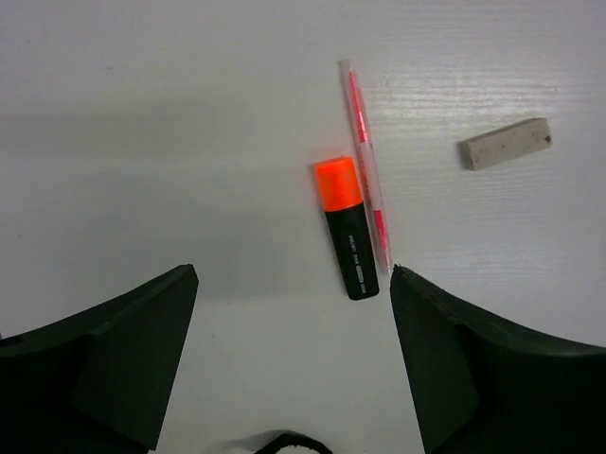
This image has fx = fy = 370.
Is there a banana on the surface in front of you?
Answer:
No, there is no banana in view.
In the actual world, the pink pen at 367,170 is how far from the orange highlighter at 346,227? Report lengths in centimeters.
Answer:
4.2 cm
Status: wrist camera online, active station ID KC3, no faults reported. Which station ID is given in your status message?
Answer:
KC3
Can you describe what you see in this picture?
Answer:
Two dark gripper fingers are above a pale surface holding a black stick-like item with an orange end, a thin pink and clear stick, and a small grey block.
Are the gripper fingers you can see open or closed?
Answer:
Open
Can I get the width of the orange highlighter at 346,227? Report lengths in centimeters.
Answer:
2.6 cm
